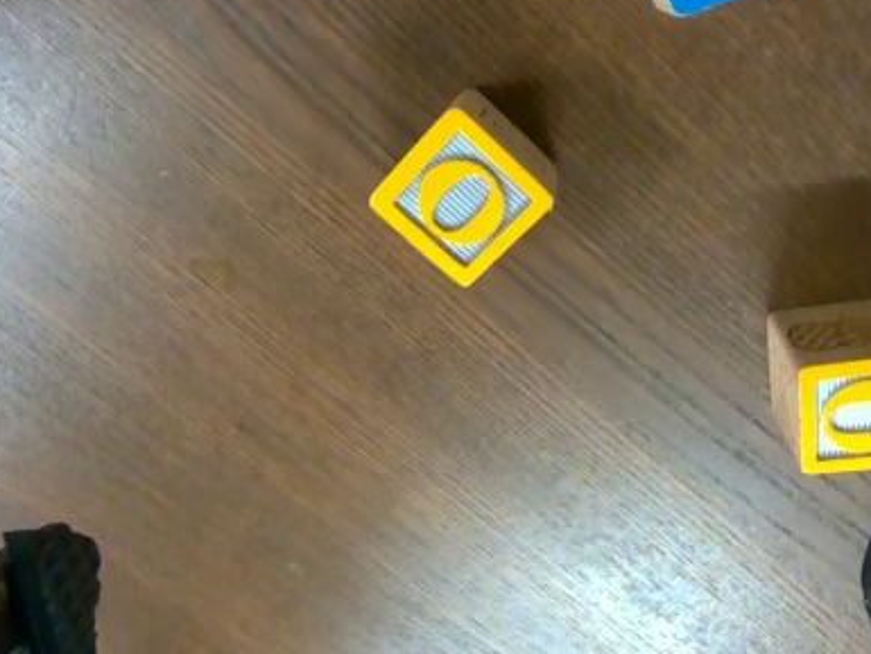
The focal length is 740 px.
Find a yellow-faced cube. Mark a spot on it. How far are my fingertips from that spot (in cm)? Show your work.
Where the fingertips would meet: at (449, 562), depth ≈ 9.5 cm
Yellow-faced cube: at (464, 195), depth ≈ 16.1 cm
Forward = object depth - fingertip depth = 16.1 - 9.5 = 6.6 cm
Right of the fingertips ≈ 0.3 cm
Down from the fingertips ≈ -5.7 cm
Total distance = √(forward² + right² + down²) = √(6.6² + 0.3² + (-5.7)²) = 8.7 cm
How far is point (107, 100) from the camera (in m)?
0.196
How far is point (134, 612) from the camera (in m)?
0.275
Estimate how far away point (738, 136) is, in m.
0.177
